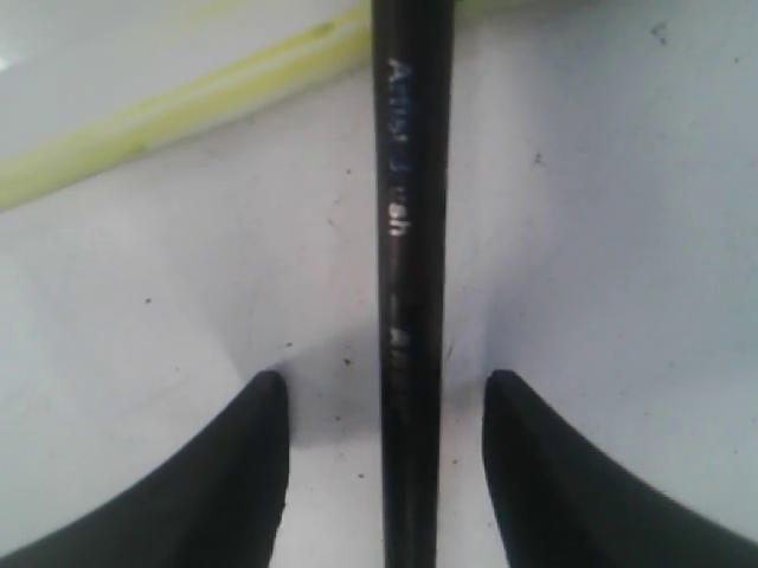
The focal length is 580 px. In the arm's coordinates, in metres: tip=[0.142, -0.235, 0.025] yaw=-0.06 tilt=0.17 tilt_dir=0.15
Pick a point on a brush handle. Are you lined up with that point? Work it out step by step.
Brush handle: at (411, 28)
Where the gripper would land: (385, 412)
Error right in the image: about -0.001 m
Error up in the image: about 0.073 m
Image right, in the arm's axes = (cos(yaw), sin(yaw)) = (cos(-0.06), sin(-0.06)) = (0.998, -0.060)
Image up, in the arm's axes = (-sin(yaw), cos(yaw)) = (0.060, 0.998)
Move = error right * image right + error up * image up = -0.001 * (0.998, -0.060) + 0.073 * (0.060, 0.998) = (0.003, 0.073) m
New position = tip + move = (0.142, -0.235) + (0.003, 0.073) = (0.145, -0.162) m
Length of the move = sqrt(0.003^2 + 0.073^2) = 0.073 m
Lined up (within 0.02 m)? 0.073 >= 0.02, so no
